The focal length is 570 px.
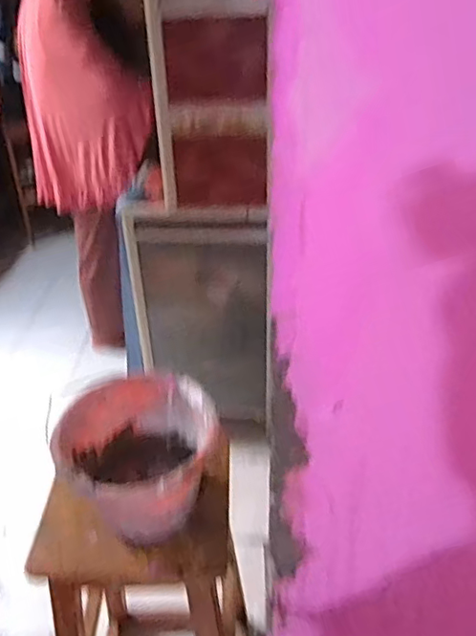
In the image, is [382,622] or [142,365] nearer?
[382,622]

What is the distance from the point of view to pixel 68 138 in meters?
1.862

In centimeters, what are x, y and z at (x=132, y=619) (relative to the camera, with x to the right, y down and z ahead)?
(-27.5, 77.0, 146.6)

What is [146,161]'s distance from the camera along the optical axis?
6.055ft

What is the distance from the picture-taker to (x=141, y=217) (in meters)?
1.540

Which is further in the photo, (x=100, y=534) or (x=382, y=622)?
(x=100, y=534)

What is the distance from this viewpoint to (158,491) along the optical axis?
75.4 cm

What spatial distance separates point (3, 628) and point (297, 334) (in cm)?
140.6

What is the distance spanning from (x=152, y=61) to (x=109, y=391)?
817 mm

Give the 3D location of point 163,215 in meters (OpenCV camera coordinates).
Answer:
(-0.205, -0.280, 1.529)

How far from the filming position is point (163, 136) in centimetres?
141.9

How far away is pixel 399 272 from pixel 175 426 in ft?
1.876

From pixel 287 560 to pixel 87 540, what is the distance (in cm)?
35.8

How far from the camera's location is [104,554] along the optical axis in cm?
87.7

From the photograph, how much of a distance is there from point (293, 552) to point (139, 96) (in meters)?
1.509

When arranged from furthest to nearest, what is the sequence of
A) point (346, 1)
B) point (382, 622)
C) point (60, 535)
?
point (60, 535) → point (382, 622) → point (346, 1)

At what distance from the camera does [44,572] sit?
2.777ft

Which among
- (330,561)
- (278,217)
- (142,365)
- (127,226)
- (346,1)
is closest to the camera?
(346,1)

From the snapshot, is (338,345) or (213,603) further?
(213,603)

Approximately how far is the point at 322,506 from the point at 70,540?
0.460 m

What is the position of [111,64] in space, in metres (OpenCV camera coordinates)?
(-0.400, -0.796, 1.740)

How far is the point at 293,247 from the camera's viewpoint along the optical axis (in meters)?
0.451

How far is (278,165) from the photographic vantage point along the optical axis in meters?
0.414
